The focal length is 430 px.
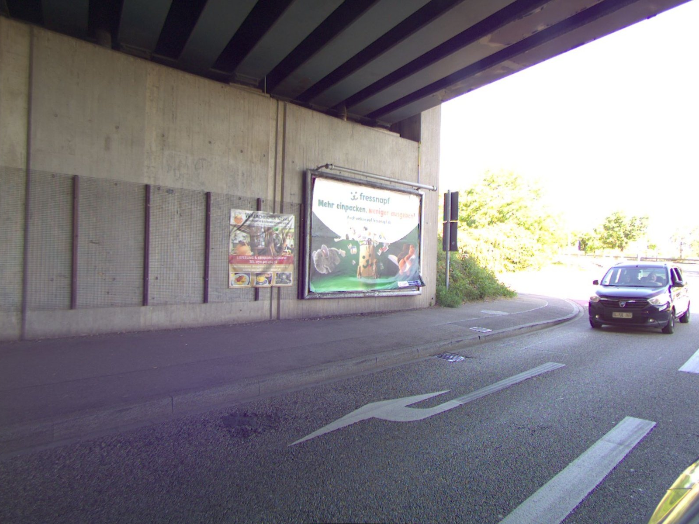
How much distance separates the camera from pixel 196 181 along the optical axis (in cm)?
793

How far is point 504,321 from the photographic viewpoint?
33.1 feet

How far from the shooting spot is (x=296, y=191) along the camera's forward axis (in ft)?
30.6

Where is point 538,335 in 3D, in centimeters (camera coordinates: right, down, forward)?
(400, 150, 922)

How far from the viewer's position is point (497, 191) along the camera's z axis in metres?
58.7

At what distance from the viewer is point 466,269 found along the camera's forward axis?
17006 millimetres

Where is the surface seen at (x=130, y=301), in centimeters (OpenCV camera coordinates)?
(-366, 64, 726)

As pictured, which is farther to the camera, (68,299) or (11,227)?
(68,299)

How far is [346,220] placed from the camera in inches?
398

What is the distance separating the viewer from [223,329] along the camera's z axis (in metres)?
7.77

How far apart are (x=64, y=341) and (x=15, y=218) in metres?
1.86

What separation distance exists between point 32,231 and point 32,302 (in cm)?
101

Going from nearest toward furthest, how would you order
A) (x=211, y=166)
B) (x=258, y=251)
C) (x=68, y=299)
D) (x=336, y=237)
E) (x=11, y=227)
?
(x=11, y=227) < (x=68, y=299) < (x=211, y=166) < (x=258, y=251) < (x=336, y=237)

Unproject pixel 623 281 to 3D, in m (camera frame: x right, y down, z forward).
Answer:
(6.78, 0.46, 10.77)

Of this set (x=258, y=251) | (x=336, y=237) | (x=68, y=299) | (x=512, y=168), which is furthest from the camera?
(x=512, y=168)

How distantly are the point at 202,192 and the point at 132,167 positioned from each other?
123cm

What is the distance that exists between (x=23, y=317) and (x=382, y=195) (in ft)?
24.8

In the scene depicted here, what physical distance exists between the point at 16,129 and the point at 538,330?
34.4ft

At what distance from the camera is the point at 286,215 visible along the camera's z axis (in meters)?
9.18

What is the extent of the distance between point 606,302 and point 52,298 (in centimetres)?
1131

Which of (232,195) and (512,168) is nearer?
(232,195)

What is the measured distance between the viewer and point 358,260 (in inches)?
408

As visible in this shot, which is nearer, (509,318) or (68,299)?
(68,299)
